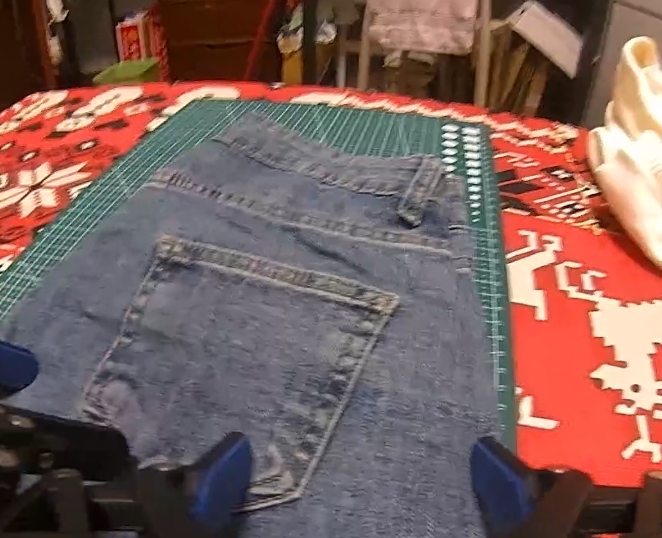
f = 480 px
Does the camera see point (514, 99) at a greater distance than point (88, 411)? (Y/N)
Y
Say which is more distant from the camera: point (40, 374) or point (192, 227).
point (192, 227)
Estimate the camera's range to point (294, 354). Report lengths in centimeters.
18.6
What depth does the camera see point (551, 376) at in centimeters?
20.2
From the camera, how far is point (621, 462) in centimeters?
16.3
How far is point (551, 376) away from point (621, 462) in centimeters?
5.4
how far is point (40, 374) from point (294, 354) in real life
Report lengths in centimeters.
11.7
